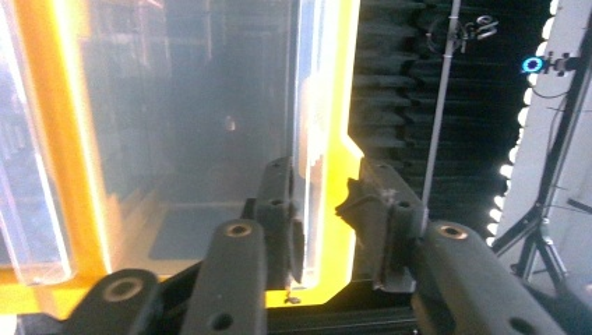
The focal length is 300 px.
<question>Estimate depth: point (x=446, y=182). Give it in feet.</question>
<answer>7.7 feet</answer>
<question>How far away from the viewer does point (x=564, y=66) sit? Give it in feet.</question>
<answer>4.3 feet</answer>
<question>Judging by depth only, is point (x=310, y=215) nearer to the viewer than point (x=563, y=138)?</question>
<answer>Yep</answer>
